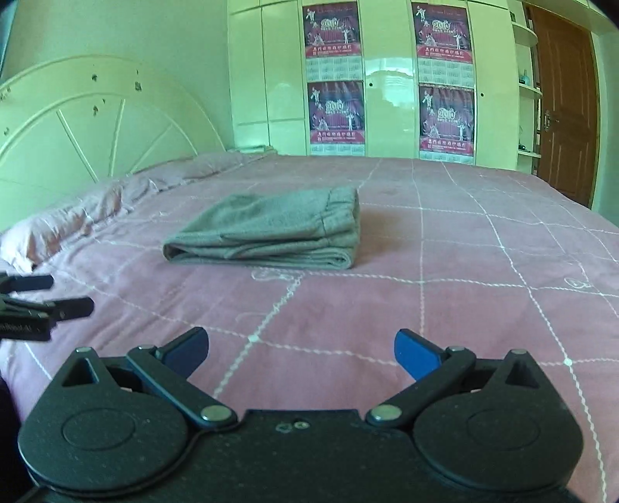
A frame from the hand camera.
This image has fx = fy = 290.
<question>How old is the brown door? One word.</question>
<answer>Unknown</answer>
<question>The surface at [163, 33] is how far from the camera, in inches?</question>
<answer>43.3</answer>
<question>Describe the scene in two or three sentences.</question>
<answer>A folded grey-green garment lies on a bed with a pink cover patterned with white lines. Behind it are a pale headboard, light-coloured cabinets with four posters on them, and a brown door on the right. A black gripper with blue pads is in the foreground, and part of another black device shows at the left edge.</answer>
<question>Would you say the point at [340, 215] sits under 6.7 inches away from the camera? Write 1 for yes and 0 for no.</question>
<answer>0</answer>
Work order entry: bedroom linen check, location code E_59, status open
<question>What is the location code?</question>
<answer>The location code is E_59.</answer>
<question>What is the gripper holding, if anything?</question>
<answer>The gripper isn't holding anything.</answer>
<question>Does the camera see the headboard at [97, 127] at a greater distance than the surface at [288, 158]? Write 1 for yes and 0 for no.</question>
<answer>0</answer>
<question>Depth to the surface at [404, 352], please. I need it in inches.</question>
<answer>4.7</answer>
